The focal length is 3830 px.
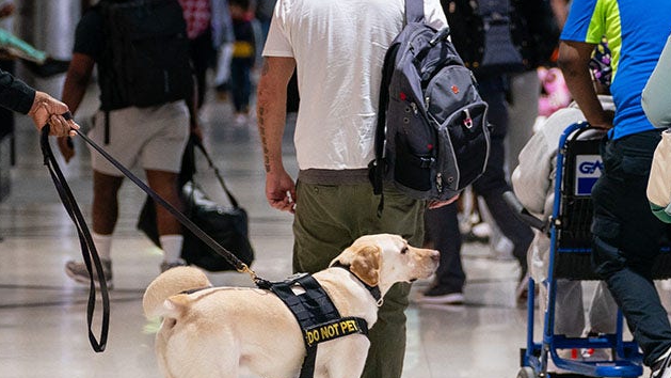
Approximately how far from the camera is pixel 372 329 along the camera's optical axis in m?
11.7

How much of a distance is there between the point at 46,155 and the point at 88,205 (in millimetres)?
16635

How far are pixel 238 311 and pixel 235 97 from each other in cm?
3310

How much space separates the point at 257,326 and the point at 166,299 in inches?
10.2

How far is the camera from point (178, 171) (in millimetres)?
19070

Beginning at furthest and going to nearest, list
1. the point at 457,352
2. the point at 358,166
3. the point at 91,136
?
the point at 91,136 → the point at 457,352 → the point at 358,166

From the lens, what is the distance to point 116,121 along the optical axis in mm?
18945

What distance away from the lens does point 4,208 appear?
88.0 ft

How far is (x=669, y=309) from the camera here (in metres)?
18.3

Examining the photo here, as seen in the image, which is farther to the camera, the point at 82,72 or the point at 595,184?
the point at 82,72

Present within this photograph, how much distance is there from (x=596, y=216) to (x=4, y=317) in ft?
18.8

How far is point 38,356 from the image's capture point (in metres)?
15.6

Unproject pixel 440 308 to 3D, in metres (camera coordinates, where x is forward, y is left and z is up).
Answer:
(18.44, -0.50, -0.57)

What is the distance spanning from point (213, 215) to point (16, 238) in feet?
15.4

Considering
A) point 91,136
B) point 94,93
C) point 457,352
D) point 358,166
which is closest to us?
point 358,166

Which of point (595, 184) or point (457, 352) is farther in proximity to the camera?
point (457, 352)

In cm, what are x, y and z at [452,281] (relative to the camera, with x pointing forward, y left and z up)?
(1872, -57, -45)

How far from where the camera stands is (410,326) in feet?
57.3

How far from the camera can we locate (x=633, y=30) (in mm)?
12292

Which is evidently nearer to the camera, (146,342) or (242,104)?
(146,342)

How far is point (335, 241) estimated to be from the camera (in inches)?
457

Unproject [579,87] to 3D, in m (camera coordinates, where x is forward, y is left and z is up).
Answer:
(12.49, -0.80, 0.33)

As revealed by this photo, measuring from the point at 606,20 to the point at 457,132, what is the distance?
49.7 inches
